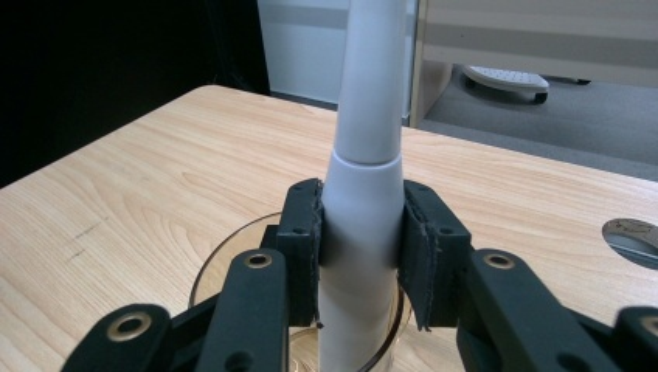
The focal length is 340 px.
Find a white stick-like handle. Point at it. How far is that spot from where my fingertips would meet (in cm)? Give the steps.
Where the fingertips would meet: pixel (355, 205), depth ≈ 11.2 cm
White stick-like handle: pixel (363, 191), depth ≈ 8.4 cm
Ahead = object depth - fingertip depth = 8.4 - 11.2 = -2.8 cm
Right of the fingertips ≈ 0.0 cm
Down from the fingertips ≈ -0.5 cm
Total distance = √(ahead² + right² + down²) = √((-2.8)² + 0.0² + (-0.5)²) = 2.8 cm
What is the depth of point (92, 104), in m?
1.066
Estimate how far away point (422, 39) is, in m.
1.193
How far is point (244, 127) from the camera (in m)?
0.414
